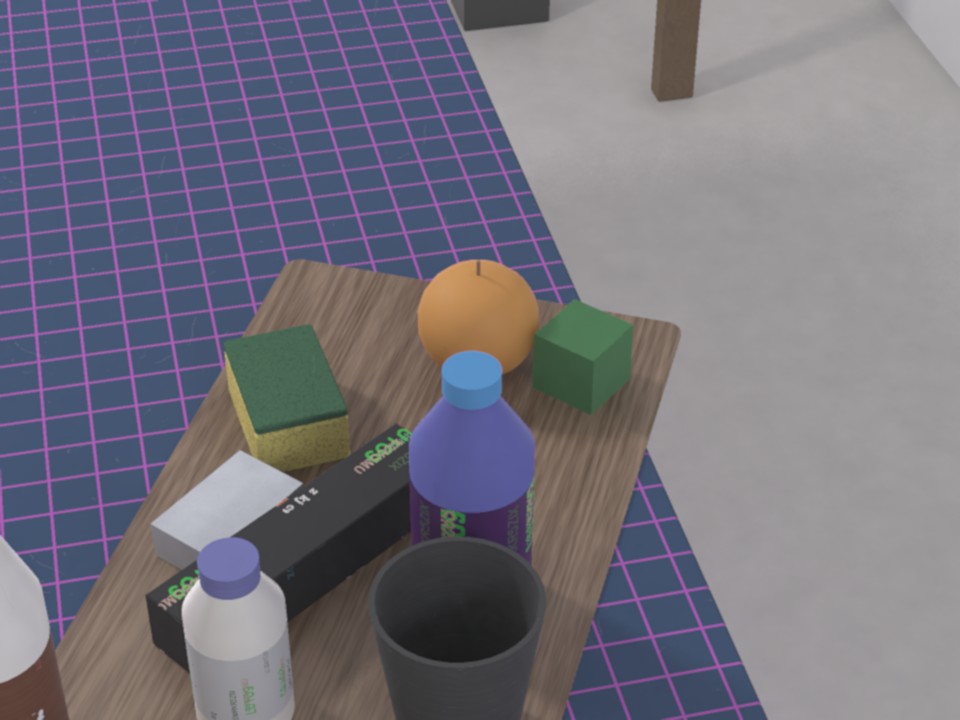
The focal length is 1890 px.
Prompt: Which one is more in the foreground, the bottle at pixel <237, 637> or the sponge at pixel <287, 398>?
Options: the bottle | the sponge
Response: the bottle

Prompt: Estimate depth: the block at pixel <582, 356>.
Options: 2.31 m | 1.15 m
Response: 1.15 m

Prompt: closer to camera: the point at <377, 254> or the cup at pixel <457, 624>?
Options: the cup at pixel <457, 624> | the point at <377, 254>
Response: the cup at pixel <457, 624>

Prompt: For the log: distance between the sponge at pixel <287, 398> and the point at <289, 427>?
Options: 0.04 m | 0.02 m | 0.06 m
Response: 0.02 m

Prompt: what is distance of the point at <454, 299> to the camera
Options: 0.53 m | 1.16 m
Response: 1.16 m

Prompt: Quick one: how much further out is the point at <289, 427> than the point at <469, 452>?
Options: 0.34 m | 0.08 m | 0.16 m | 0.04 m
Response: 0.16 m

Prompt: What distance is the point at <478, 346> from the camera at?
Options: 1.15 m | 0.79 m
Response: 1.15 m

Prompt: What's the camera depth reading for the point at <306, 343>?
Options: 0.60 m | 0.31 m | 1.16 m
Response: 1.16 m

